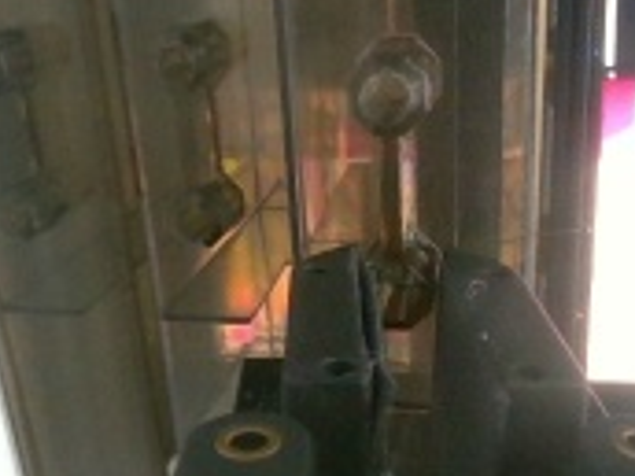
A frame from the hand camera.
the depth at pixel (108, 341)? No need to be exact.

6 inches

Depth of pixel (511, 422) from the viewer? No need to be exact.

3 inches

Depth reading at pixel (515, 455)? No need to be exact.

3 inches

